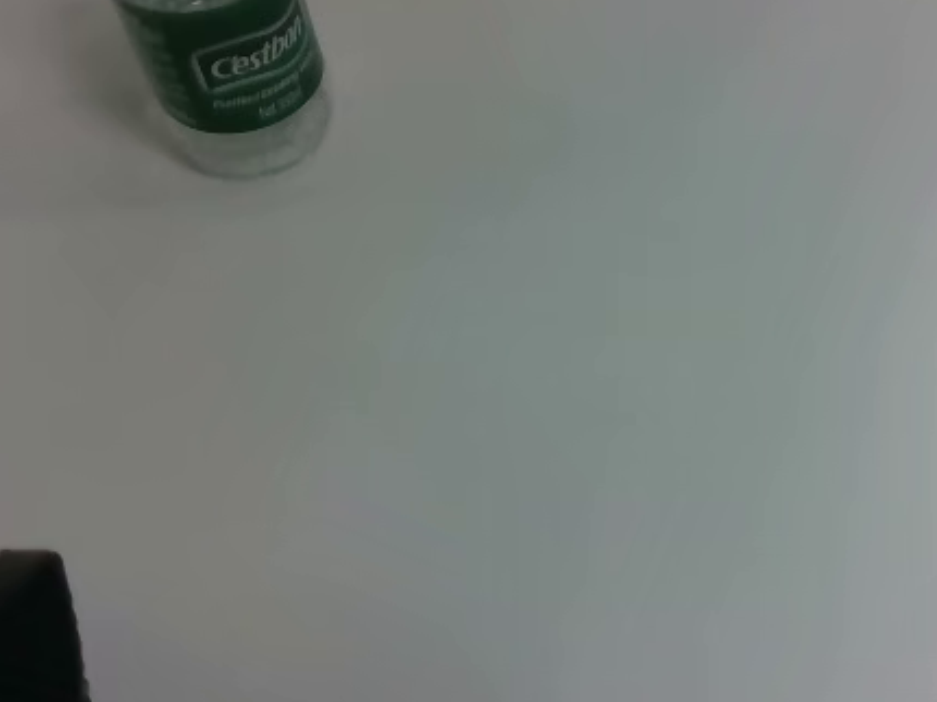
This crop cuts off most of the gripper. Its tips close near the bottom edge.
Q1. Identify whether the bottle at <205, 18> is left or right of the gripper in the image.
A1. From what I can see, left.

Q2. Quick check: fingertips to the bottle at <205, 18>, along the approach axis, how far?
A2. Roughly 0.315 m ahead of the tips.

